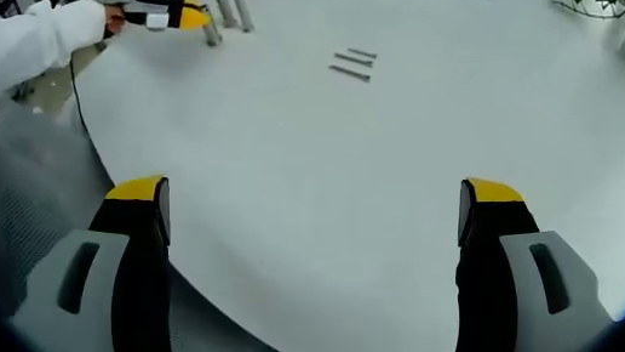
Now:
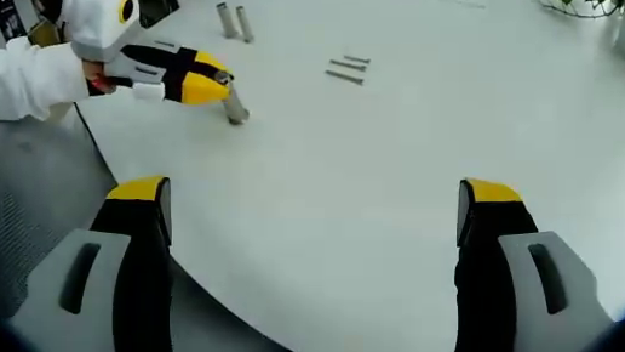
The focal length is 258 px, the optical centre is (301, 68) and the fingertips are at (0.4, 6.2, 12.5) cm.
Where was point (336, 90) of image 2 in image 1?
[341, 86]
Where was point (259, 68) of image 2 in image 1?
[259, 60]
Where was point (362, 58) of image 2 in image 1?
[368, 53]
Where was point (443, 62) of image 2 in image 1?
[451, 59]
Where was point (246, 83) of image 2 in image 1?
[245, 75]
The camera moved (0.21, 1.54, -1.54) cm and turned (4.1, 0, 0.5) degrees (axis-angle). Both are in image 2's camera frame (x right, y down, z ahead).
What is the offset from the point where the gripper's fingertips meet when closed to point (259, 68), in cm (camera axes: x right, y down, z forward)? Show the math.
Match in image 1: (259, 60)
Lens distortion: small
Without the rotation = (259, 60) rotated by (-4.1, 0, -0.5) degrees = (259, 79)
Disparity in y = 79 - 68 = 11 px
Pixels from centre = 79 - 68 = 11 px
Depth = (focal length * move down - pixels from centre * move ahead) / disparity = (258 * 1.54 - 11 * (-1.54)) / 11 = (397.32 - (-16.94)) / 11 = 414.26 / 11 = 37.7 cm
Right of the camera = (x - centre x) * depth / focal length = (259 - 301) * 37.7 / 258 = -6.1 cm
Down from the camera = (y - centre y) * depth / focal length = (68 - 68) * 37.7 / 258 = 0.0 cm
Offset = (right, down, depth) - fingertips = (-6.1, 0.0, 37.7) - (0.4, 6.2, 12.5) = (-6.5, -6.2, 25.2) cm
Would closing now pinch that exact spot? no
